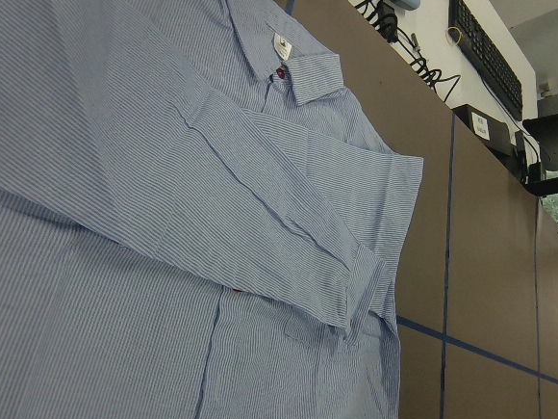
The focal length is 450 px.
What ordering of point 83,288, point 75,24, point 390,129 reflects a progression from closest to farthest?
1. point 83,288
2. point 75,24
3. point 390,129

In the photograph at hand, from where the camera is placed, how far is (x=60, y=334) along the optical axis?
30.0 cm

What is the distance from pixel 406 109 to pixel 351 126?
0.538ft

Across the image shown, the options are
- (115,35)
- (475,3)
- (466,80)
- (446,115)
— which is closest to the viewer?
(115,35)

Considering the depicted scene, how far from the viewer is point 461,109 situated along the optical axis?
0.964 meters

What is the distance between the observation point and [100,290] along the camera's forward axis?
32.4cm

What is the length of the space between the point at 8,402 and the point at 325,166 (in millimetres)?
370

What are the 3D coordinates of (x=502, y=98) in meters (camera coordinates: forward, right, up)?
(1.308, 0.657, 0.325)

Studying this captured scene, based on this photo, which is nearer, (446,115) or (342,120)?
(342,120)

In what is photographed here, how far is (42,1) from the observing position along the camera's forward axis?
1.078ft

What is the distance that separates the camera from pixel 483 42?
1242mm

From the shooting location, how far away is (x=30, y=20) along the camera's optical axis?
32.2cm

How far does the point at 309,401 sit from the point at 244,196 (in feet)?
0.705

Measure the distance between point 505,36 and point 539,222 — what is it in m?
0.722

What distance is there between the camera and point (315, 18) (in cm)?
56.2

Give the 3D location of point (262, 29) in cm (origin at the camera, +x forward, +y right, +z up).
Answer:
(48.4, -1.8, 19.3)

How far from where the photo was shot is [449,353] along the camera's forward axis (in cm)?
66.1

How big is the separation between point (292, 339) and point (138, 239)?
19.7cm

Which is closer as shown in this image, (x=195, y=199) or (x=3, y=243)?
(x=3, y=243)

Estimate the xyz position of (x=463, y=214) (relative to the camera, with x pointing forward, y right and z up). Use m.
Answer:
(0.770, 0.319, -0.008)

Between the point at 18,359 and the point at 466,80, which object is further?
the point at 466,80

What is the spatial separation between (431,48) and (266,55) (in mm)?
688

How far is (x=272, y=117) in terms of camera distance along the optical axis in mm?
470
